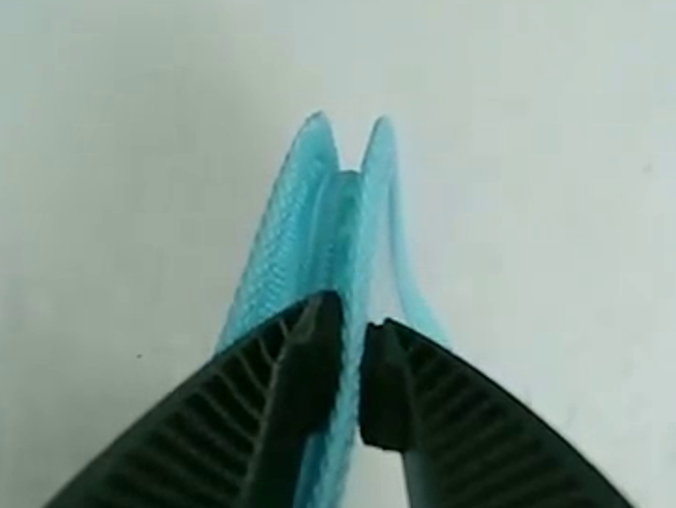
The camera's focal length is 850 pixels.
lens-to-pixel (507, 109) distance:
29.4 centimeters
lens-to-pixel (189, 305) distance:
30.0 centimeters
lens-to-pixel (389, 38) distance:
30.1 centimeters
lens-to-pixel (112, 469) distance:
9.7 centimeters
lens-to-pixel (510, 148) distance:
29.3 centimeters
lens-to-pixel (368, 116) distance:
30.1 centimeters
true distance pixel (389, 38) to pixel (368, 116):
3.0 centimeters
